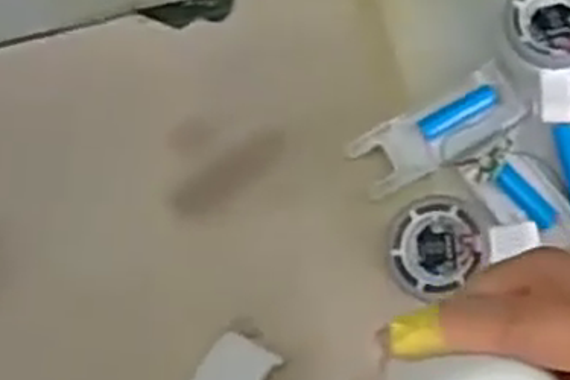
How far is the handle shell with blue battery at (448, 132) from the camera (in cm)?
63.9
